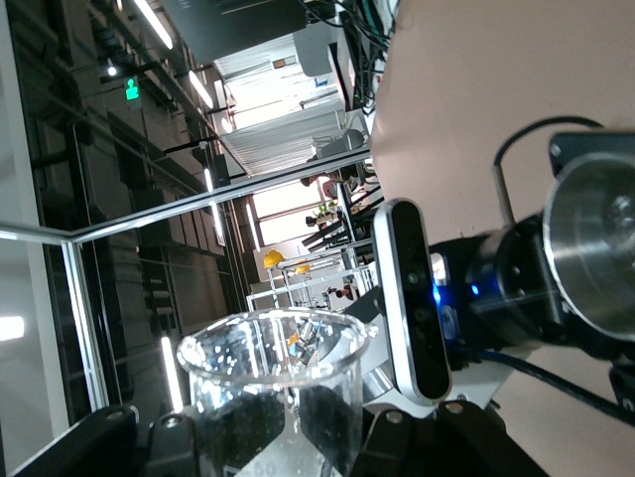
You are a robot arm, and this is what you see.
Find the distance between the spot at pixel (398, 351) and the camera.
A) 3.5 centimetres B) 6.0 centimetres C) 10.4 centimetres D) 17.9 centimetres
D) 17.9 centimetres
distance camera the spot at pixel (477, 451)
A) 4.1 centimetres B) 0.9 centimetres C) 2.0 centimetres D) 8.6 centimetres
D) 8.6 centimetres
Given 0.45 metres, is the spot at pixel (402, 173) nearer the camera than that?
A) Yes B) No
B) No
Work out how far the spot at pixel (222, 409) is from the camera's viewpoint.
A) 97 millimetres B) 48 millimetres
A) 97 millimetres
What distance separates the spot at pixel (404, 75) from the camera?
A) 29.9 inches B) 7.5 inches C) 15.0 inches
A) 29.9 inches
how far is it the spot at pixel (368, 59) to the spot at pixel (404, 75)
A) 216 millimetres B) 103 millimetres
A) 216 millimetres
